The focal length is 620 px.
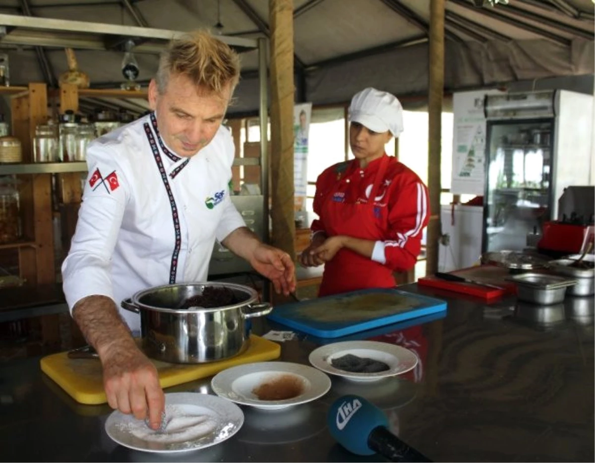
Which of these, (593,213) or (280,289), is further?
(593,213)

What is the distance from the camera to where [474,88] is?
20.6 feet

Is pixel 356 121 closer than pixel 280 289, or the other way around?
pixel 280 289

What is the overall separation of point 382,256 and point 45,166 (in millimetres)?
1599

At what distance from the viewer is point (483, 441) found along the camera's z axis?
1062mm

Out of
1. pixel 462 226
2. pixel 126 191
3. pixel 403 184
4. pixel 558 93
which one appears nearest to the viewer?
pixel 126 191

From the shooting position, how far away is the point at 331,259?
247 centimetres

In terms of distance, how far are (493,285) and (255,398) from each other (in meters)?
1.27

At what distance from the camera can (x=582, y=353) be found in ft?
5.08

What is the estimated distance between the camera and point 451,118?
7004 millimetres

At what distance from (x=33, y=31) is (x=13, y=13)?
5.29m

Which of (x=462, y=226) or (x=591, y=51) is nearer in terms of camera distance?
(x=591, y=51)

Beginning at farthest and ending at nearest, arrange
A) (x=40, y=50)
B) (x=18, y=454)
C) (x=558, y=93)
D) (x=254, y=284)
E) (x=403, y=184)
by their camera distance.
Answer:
(x=40, y=50), (x=558, y=93), (x=254, y=284), (x=403, y=184), (x=18, y=454)

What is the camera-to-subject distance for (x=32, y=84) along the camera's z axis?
3.22 meters

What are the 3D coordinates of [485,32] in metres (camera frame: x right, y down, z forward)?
(1.80, -1.90, 5.91)

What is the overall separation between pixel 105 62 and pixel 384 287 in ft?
23.6

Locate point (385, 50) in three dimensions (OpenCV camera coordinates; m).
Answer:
(1.02, -2.10, 7.17)

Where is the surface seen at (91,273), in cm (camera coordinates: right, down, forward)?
(-42, 8, 125)

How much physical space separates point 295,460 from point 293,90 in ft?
8.81

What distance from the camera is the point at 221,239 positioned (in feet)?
6.32

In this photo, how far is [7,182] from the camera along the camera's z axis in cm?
326

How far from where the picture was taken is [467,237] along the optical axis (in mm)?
6223

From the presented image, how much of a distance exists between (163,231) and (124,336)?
1.93 feet
